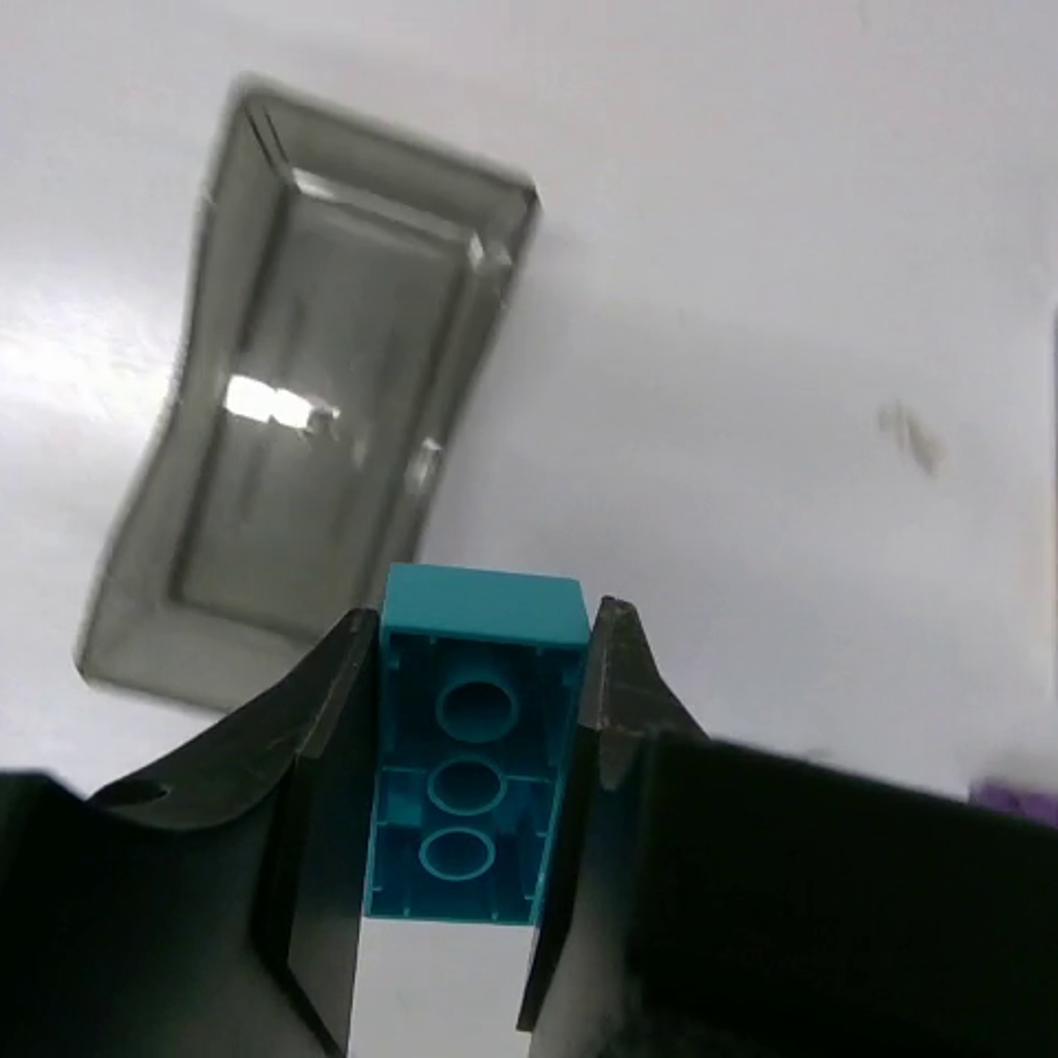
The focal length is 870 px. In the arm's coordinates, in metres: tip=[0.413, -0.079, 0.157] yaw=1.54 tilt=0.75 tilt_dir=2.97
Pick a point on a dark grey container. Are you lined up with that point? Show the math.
Dark grey container: at (322, 419)
Going straight down, the gripper lands at: (392, 526)
Offset right in the picture ≈ -0.022 m
Offset up in the picture ≈ 0.036 m
Picture right, in the arm's axes = (cos(yaw), sin(yaw)) = (cos(1.54), sin(1.54)) = (0.031, 1.000)
Picture up, in the arm's axes = (-sin(yaw), cos(yaw)) = (-1.000, 0.031)
Move = offset right * picture right + offset up * picture up = -0.022 * (0.031, 1.000) + 0.036 * (-1.000, 0.031) = (-0.037, -0.021) m
Goal = tip + move = (0.413, -0.079) + (-0.037, -0.021) = (0.376, -0.100) m
Length of the move = sqrt((-0.037)^2 + (-0.021)^2) = 0.043 m
Lined up (within 0.02 m)? 0.043 >= 0.02, so no
